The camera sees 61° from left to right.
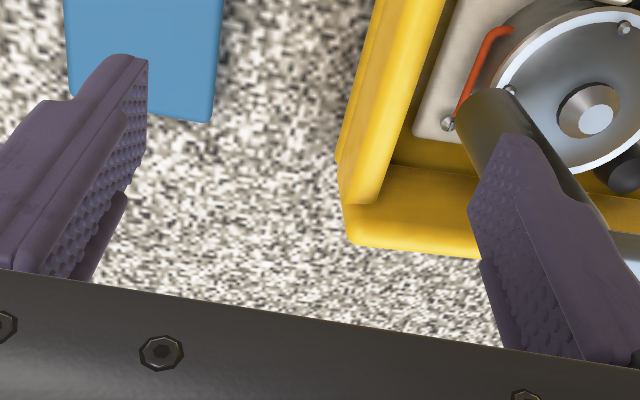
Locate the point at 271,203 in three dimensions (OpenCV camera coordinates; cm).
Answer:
(-4.1, 0.3, 46.8)

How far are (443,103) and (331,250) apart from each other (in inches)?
7.47

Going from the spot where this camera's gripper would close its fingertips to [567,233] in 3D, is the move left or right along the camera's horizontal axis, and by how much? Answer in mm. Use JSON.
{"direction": "right", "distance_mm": 52}

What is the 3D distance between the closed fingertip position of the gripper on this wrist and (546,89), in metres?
0.219

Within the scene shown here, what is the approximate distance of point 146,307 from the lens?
6.5cm

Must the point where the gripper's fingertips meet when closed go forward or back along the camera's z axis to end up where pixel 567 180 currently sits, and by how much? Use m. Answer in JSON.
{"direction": "forward", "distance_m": 0.073}

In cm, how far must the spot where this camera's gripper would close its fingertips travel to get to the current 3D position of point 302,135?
27.8

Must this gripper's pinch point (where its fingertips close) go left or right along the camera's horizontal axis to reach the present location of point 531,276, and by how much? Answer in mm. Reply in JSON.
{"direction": "right", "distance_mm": 46}

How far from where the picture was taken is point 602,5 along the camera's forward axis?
0.992 feet

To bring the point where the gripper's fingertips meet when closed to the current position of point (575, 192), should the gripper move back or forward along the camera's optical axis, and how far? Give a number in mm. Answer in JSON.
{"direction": "forward", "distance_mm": 67}

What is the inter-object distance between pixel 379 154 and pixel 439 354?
277 millimetres

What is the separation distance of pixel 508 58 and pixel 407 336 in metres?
0.283

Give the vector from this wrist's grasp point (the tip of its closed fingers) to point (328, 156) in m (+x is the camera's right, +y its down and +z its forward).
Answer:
(0.007, -0.019, 0.290)

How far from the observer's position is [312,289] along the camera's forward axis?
1.766 feet

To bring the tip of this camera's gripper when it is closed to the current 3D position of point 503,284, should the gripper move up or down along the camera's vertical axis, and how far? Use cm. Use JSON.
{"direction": "down", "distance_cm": 3.7}

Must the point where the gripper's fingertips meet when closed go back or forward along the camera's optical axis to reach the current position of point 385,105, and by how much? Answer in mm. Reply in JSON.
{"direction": "forward", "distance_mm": 168}

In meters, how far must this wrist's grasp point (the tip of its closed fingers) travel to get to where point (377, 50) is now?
0.200

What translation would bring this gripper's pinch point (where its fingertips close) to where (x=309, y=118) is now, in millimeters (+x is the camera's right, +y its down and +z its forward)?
(-8, -46, 267)

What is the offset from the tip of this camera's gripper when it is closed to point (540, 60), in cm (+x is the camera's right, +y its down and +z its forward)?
(12.6, -6.3, 16.0)

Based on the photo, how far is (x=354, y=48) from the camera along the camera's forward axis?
38.7 cm
